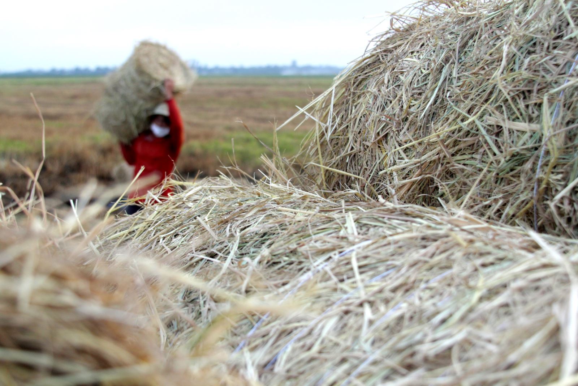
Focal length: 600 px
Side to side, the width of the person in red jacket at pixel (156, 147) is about 0.4m.
